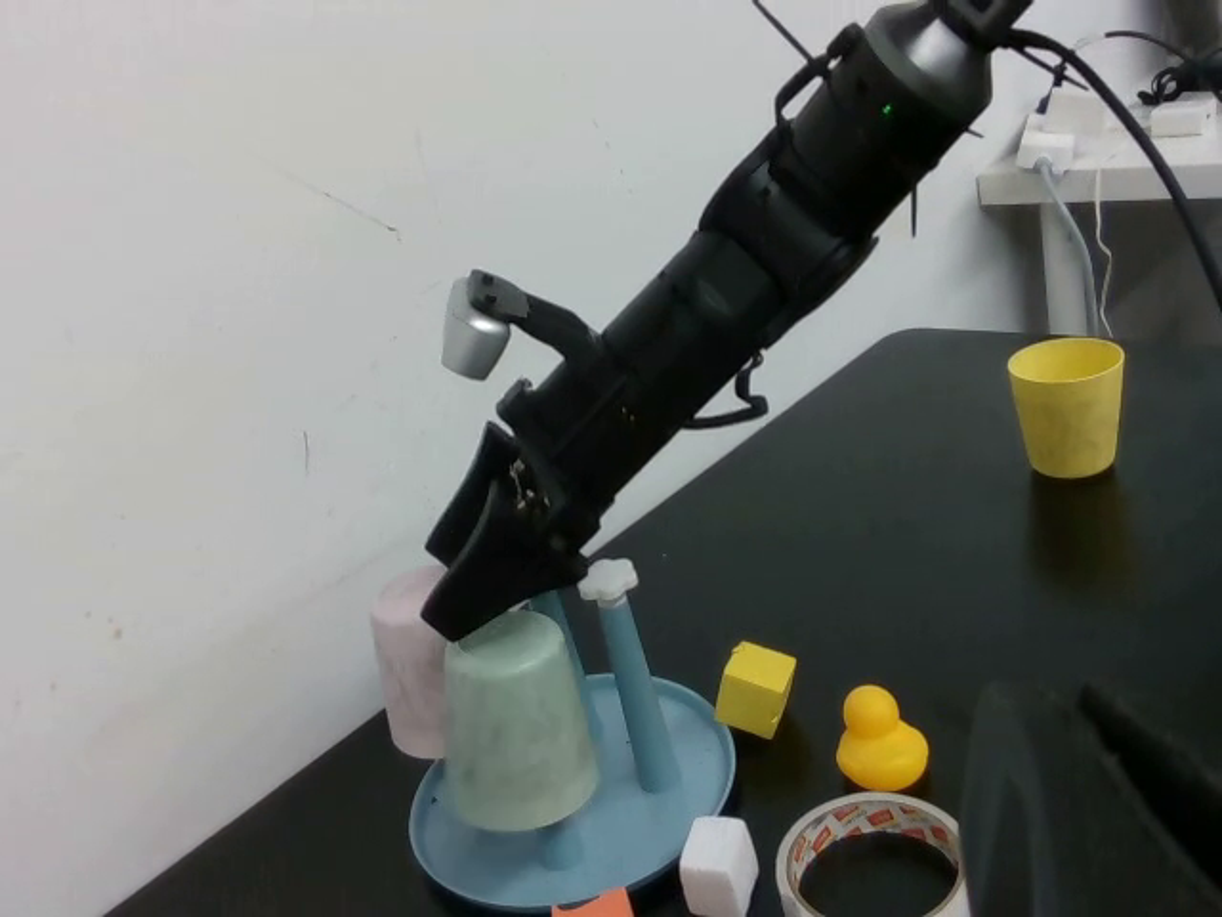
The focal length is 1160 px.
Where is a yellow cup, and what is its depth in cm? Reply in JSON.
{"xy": [1066, 381], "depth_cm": 82.3}
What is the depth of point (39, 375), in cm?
61.0
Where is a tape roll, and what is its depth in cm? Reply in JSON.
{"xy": [867, 812], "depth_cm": 56.5}
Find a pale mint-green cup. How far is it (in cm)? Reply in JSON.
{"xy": [520, 749], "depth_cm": 53.5}
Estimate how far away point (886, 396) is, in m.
1.10
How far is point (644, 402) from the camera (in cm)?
49.9
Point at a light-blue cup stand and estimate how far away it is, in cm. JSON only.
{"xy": [663, 753], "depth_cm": 63.6}
